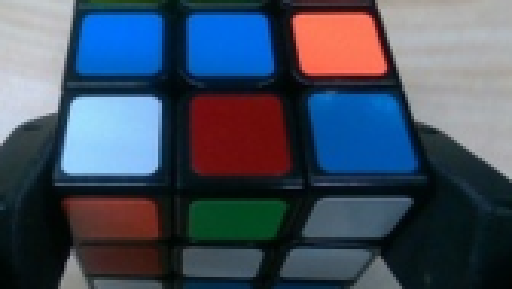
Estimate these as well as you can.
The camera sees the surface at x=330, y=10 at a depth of 3.4 inches.
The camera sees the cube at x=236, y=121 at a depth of 2.9 inches.
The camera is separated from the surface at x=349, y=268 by 3.7 inches.
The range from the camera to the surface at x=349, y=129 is 3.0 inches.
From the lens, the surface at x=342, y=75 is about 3.1 inches away.
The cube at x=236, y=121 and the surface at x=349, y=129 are 0.6 inches apart.
